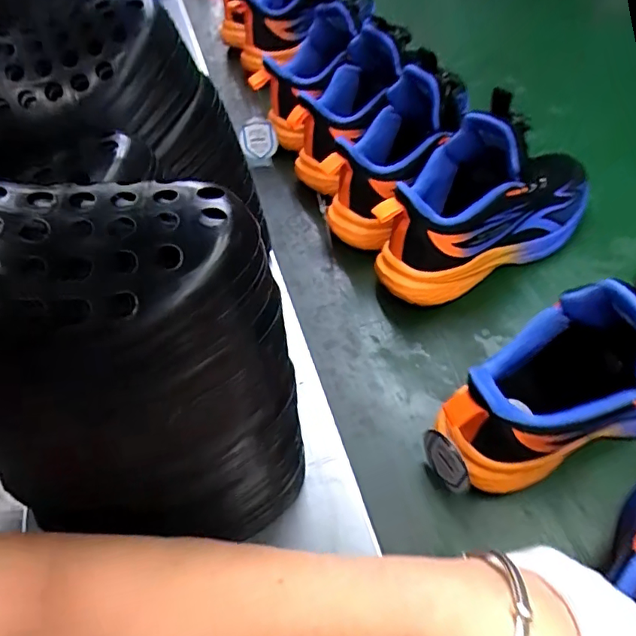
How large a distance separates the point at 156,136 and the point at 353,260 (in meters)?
0.236

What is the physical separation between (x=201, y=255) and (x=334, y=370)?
0.266m

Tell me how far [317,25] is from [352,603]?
0.655 metres

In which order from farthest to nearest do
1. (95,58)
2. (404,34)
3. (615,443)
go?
(404,34), (615,443), (95,58)

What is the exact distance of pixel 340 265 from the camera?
0.552 meters

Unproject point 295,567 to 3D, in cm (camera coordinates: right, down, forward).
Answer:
(-1.0, 10.6, 22.8)

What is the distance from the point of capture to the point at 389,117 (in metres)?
0.533

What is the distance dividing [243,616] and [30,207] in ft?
0.603

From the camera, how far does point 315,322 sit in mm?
505

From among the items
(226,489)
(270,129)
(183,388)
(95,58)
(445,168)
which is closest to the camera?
(183,388)

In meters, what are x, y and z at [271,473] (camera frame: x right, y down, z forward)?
(-0.029, 0.096, 0.331)

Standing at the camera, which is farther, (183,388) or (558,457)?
(558,457)

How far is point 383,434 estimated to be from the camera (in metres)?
0.424

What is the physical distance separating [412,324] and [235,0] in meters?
0.543

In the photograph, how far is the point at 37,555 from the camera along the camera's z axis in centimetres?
22.8

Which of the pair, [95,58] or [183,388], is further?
[95,58]

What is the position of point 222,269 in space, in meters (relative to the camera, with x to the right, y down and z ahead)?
(-0.038, -0.020, 0.216)

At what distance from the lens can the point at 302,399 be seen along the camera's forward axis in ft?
1.395

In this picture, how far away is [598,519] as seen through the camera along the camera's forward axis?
39.0 centimetres

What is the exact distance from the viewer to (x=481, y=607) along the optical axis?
210 mm

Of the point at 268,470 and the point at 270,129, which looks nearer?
the point at 268,470

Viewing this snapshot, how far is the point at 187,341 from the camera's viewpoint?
218mm

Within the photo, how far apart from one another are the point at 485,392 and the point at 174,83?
0.983 feet
